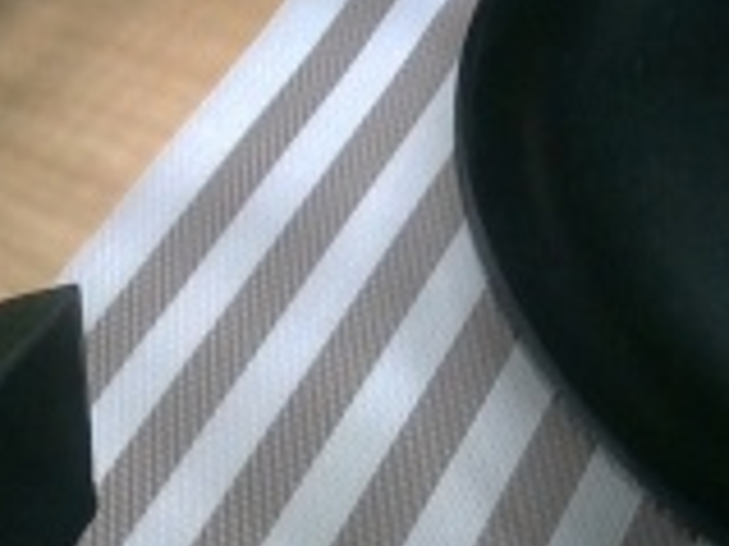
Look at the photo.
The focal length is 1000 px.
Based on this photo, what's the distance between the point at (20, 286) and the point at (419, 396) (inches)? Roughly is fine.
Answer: About 4 inches
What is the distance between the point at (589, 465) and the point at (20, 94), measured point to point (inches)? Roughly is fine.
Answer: About 6 inches
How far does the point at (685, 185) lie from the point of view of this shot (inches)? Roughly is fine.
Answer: About 8 inches
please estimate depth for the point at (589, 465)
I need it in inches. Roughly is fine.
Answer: About 7 inches
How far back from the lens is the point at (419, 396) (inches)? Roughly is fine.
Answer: About 8 inches
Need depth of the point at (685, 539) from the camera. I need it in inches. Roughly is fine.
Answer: About 7 inches
